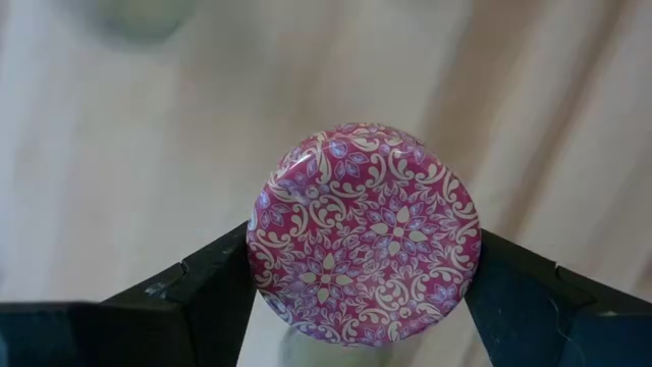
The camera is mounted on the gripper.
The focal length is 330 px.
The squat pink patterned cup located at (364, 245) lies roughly 1.1 inches from the fingertips.
